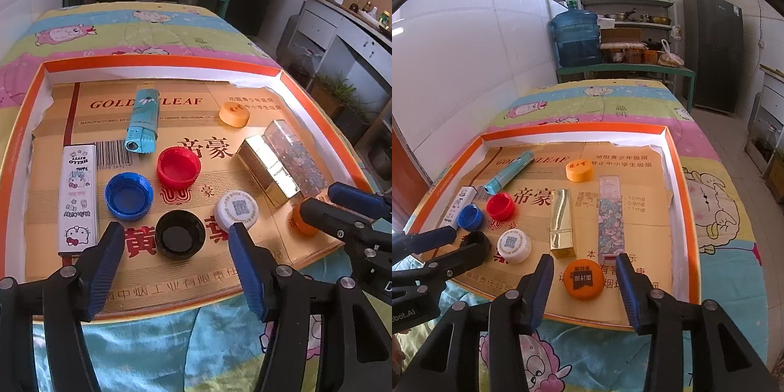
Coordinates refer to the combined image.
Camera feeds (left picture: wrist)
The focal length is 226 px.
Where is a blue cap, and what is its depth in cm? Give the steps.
Pixel: (128, 196)
Endpoints: (104, 196), (153, 196)
Apparent size = 153 − 104 = 49 px
True size ≈ 3.1 cm
Distance from the camera = focal length × true size / apparent size = 226 × 3.1 / 49 = 14.3 cm
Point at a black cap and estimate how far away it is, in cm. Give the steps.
Pixel: (180, 234)
Endpoints: (155, 235), (205, 235)
Apparent size = 205 − 155 = 50 px
True size ≈ 3.0 cm
Distance from the camera = focal length × true size / apparent size = 226 × 3.0 / 50 = 13.6 cm
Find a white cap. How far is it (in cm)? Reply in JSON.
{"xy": [237, 209], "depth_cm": 14.3}
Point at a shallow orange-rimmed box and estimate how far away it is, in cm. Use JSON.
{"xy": [11, 152], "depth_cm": 12.0}
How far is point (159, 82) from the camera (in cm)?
23.6
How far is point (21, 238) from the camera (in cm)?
11.3
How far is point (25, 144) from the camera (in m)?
0.144
